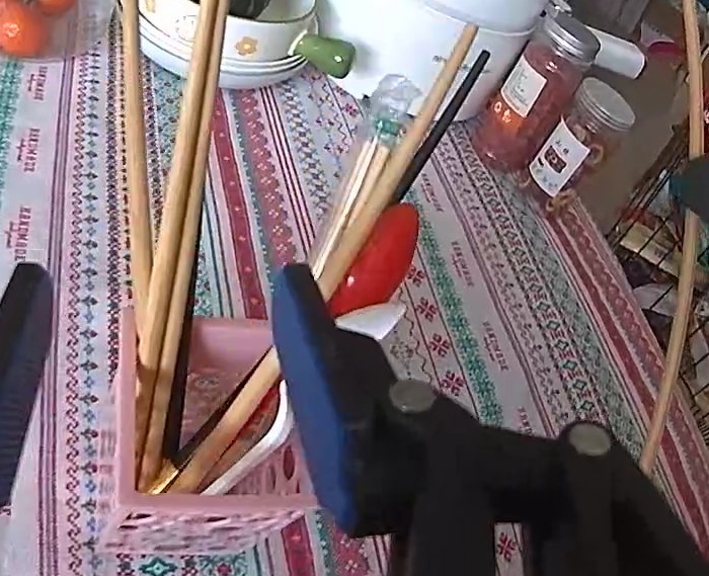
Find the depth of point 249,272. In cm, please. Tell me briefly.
Along the camera's viewing axis, point 249,272 is 37.4 cm out.
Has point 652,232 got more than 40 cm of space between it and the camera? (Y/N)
Y
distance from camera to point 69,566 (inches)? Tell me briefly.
The distance between the lens and point 69,566 is 9.2 in.
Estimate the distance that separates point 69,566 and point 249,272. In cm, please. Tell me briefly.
The actual distance between point 69,566 and point 249,272 is close to 20.2 cm.
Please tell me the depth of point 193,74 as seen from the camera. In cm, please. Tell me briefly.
The camera sees point 193,74 at a depth of 16.7 cm.
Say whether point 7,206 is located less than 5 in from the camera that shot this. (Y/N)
N
